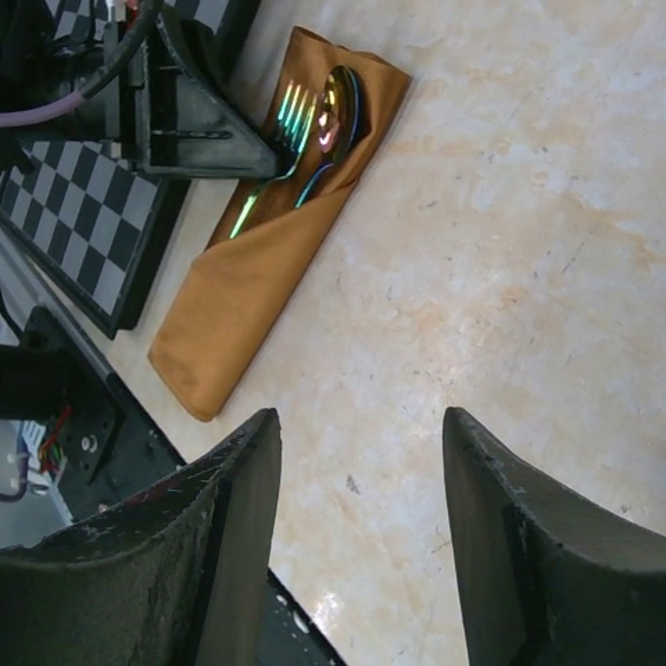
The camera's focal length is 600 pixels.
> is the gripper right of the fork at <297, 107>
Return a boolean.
true
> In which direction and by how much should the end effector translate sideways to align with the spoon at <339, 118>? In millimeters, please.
left: 17mm
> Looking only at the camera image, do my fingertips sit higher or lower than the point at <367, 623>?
higher
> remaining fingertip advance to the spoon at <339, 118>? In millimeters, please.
231mm
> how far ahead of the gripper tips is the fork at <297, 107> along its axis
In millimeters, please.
270mm
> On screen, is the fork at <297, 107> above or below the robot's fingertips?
above
